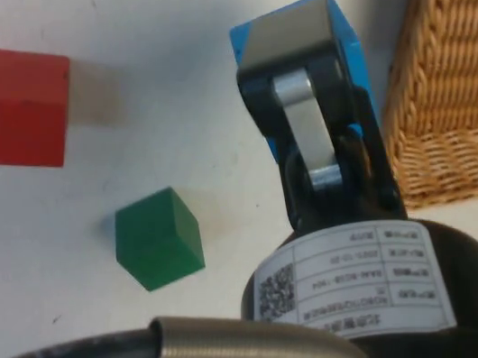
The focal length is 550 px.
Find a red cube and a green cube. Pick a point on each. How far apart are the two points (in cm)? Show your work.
Red cube: pixel (18, 89), depth ≈ 30.6 cm
Green cube: pixel (159, 244), depth ≈ 39.6 cm
Difference across the image ≈ 11.9 cm
Depth difference = 39.6 - 30.6 = 9.0 cm
Total distance = √(difference across the image² + depth difference²) = √(11.9² + 9.0²) = 14.9 cm
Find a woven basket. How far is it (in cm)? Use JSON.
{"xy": [464, 119], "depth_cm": 42.4}
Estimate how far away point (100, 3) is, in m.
0.324
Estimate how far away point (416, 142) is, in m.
0.421
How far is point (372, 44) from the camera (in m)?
0.380
